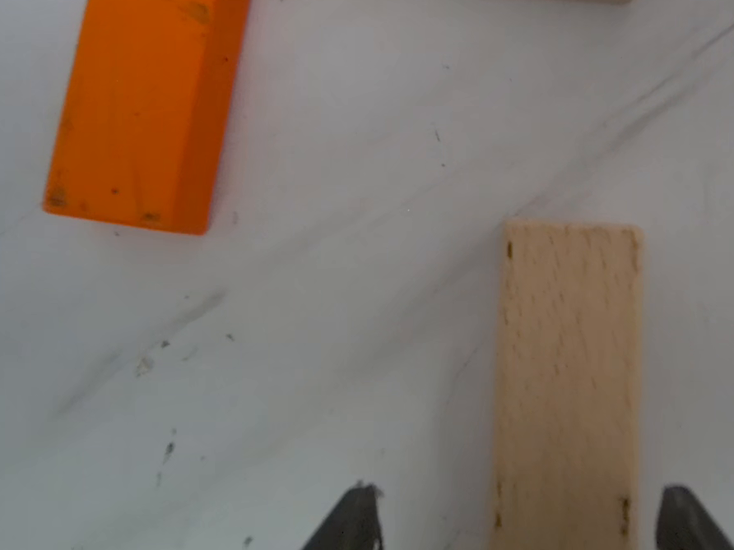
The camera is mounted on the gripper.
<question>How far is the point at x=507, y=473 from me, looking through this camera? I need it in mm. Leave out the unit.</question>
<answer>102</answer>
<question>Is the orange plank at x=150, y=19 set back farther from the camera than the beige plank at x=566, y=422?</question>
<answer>yes</answer>
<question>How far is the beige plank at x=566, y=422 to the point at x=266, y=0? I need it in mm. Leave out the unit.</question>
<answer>111</answer>
